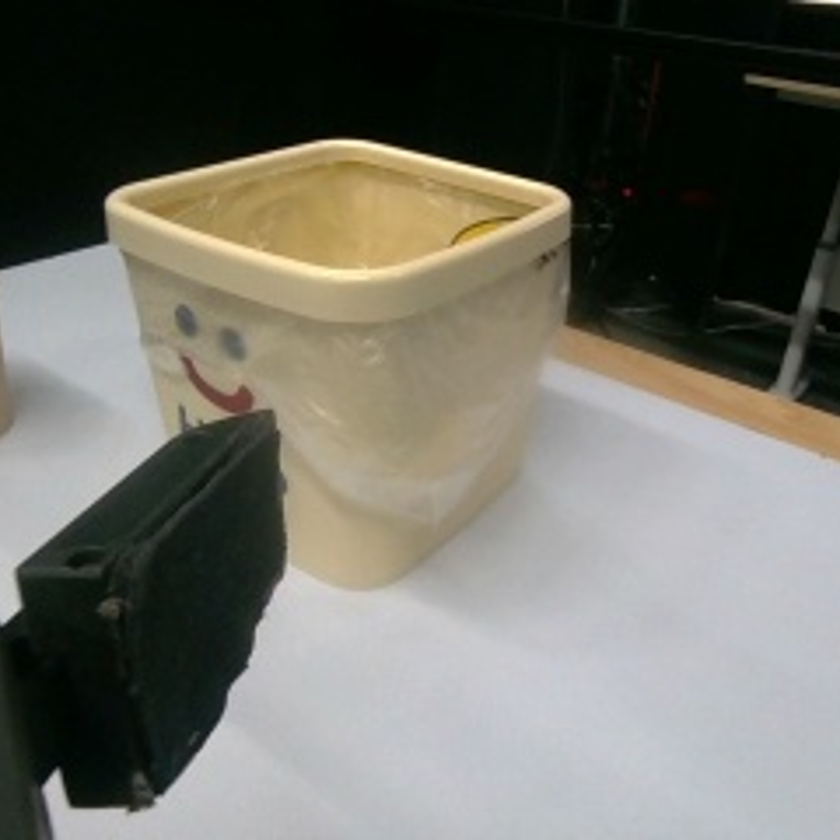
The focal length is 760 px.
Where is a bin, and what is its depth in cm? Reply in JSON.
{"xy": [292, 306], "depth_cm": 26.1}
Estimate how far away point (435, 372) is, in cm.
28.9
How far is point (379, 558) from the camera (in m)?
0.33
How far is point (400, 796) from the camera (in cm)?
25.3
